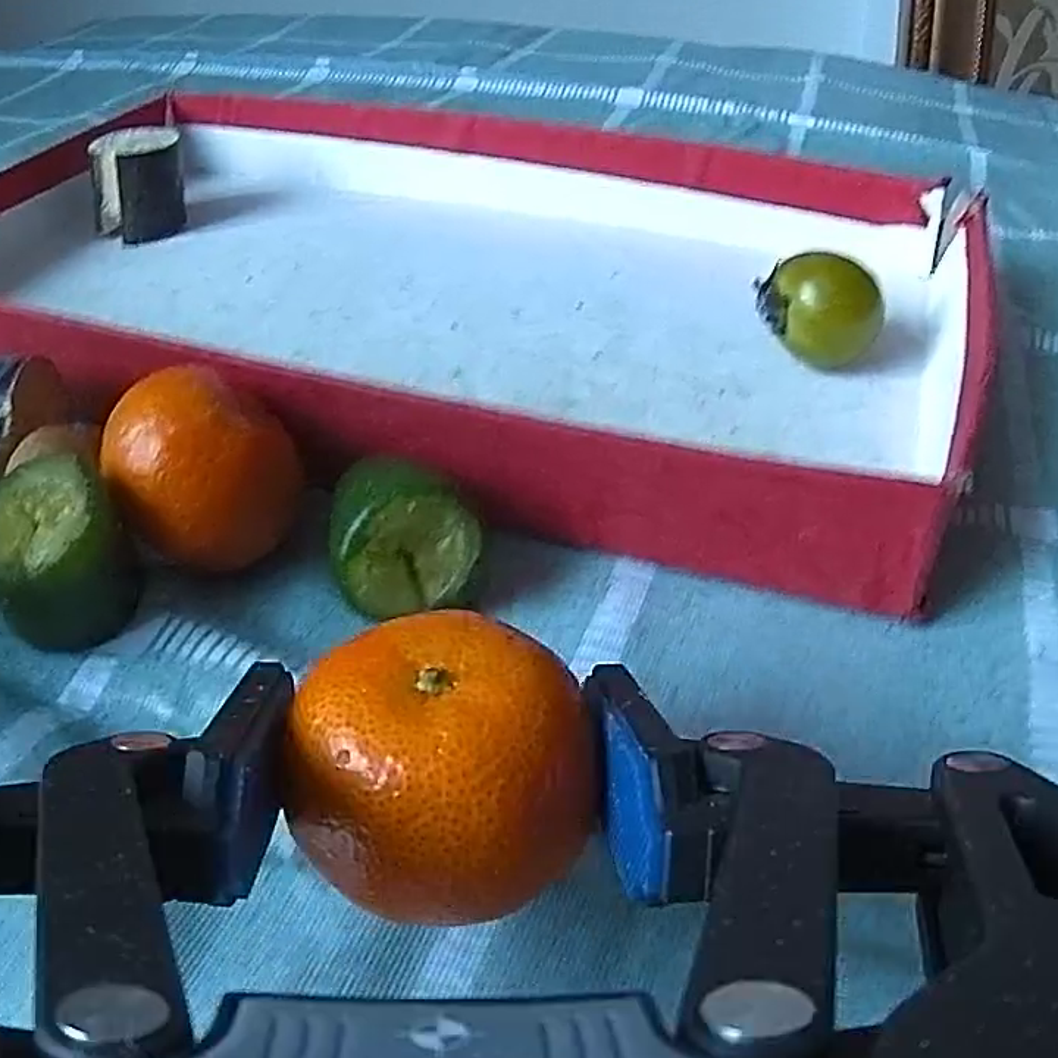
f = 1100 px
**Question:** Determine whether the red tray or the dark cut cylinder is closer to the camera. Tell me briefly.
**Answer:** Should be the red tray.

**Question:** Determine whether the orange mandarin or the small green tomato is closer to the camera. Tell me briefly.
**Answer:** Should be the orange mandarin.

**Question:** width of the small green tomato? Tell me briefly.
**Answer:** It measures about 35 mm.

